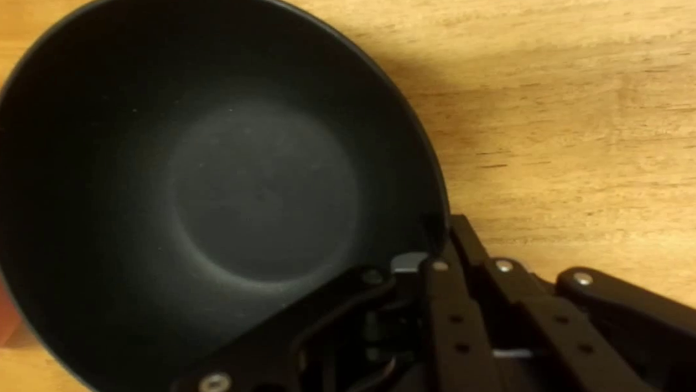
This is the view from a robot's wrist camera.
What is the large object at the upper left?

a black bowl

Depth of the point at (100,35) from the viewer, in mm?

159 millimeters

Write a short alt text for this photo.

A robot gripper holds the rim of an empty black bowl on a wooden surface.

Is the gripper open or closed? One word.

Closed

Say whether the point at (335,295) sits closer to the lens than the black bowl at pixel (265,188) does. Write 1 for yes and 0 for no.

1

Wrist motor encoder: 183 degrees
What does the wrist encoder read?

183 degrees

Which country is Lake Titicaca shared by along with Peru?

Bolivia

Which of the point at (546,261) and the point at (397,296) is at the front, depth-wise?

the point at (397,296)

